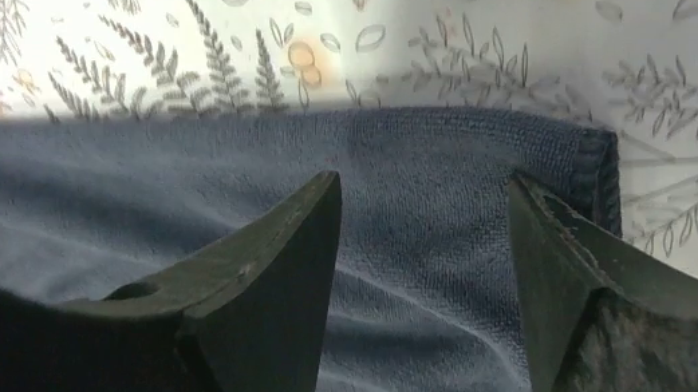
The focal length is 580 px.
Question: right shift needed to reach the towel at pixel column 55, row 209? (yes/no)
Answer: no

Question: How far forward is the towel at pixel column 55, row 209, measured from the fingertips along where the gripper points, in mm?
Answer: 51

